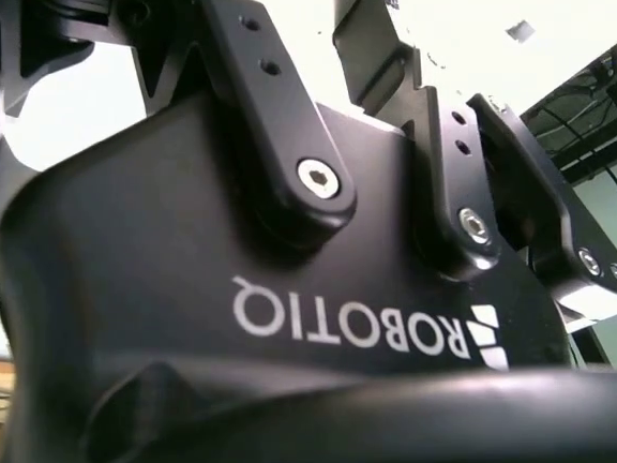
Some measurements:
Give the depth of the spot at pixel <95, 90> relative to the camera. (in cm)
19 centimetres
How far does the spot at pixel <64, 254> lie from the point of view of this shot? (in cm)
6 centimetres
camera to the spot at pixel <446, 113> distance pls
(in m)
0.11 metres
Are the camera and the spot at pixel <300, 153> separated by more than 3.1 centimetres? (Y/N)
Y
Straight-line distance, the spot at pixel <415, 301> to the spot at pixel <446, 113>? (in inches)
2 inches
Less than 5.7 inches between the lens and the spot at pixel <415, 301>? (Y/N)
Y
